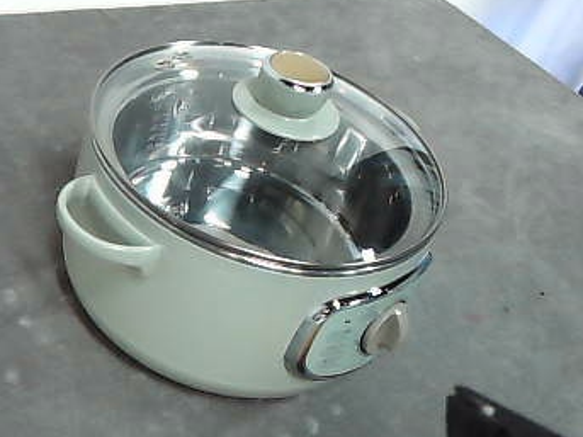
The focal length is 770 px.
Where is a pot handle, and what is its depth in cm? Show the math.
Position in the image: (136, 252)
Edge pixels: (63, 189), (143, 273)
Apparent span = √((143 − 63)² + (273 − 189)²) = 116 px
Real span ≈ 6.7 cm
Distance from the camera = focal length × real span ÷ apparent span = 770 × 6.7 ÷ 116 = 44.5 cm
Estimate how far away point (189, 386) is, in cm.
52.0
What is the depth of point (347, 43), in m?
0.961
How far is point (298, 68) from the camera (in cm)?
46.8
